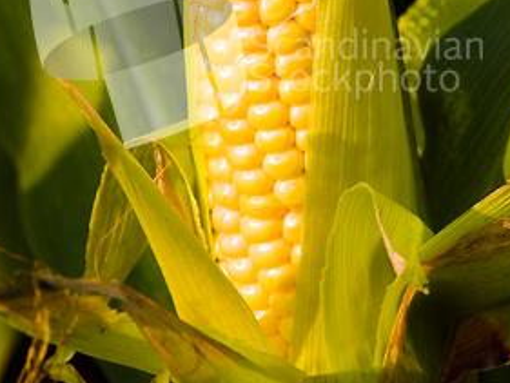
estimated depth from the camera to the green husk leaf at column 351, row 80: 33.4 cm
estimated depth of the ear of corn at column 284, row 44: 34.2 cm
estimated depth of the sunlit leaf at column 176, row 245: 32.0 cm
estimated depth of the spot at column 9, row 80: 43.7 cm
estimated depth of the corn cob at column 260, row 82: 34.5 cm
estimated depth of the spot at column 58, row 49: 40.9 cm
